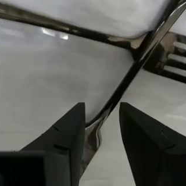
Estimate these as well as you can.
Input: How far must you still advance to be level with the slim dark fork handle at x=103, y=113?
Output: 9mm.
